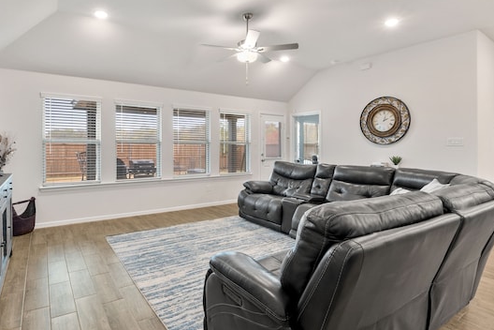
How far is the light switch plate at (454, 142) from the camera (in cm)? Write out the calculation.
Edges: (446, 141), (463, 141)
Actual size ~ 25.9 cm
Apparent size = 463 - 446 = 17 px
Focal length ~ 280 px
Distance = focal length * actual size / apparent size = 280 * 25.9 / 17 = 426.6 cm
